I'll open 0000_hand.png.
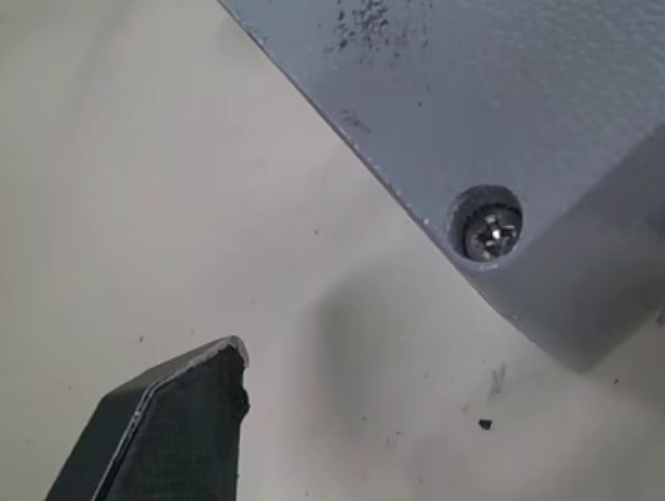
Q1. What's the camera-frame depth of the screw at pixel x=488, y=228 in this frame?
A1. about 7.0 cm

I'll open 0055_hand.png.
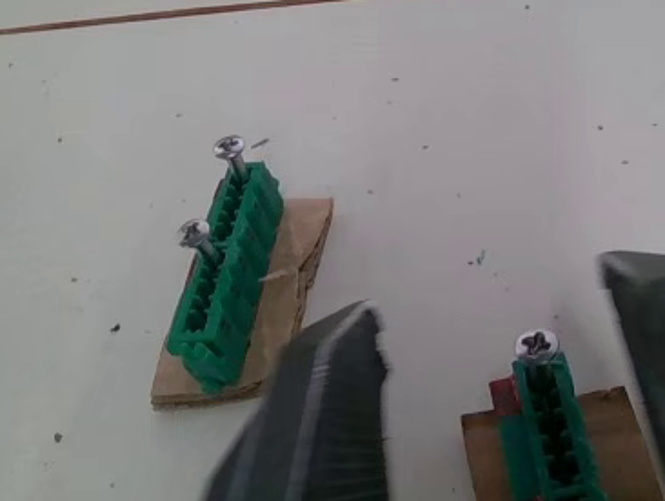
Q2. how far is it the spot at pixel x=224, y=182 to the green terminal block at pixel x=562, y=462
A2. about 8.6 cm

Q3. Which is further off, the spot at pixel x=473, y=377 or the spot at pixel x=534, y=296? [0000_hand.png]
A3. the spot at pixel x=473, y=377

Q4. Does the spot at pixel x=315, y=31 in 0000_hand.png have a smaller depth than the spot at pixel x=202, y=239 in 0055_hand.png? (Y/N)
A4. Y

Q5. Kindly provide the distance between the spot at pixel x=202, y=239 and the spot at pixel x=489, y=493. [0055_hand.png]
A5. about 6.8 cm

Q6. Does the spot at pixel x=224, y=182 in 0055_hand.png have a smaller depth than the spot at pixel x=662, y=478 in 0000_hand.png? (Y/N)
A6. N

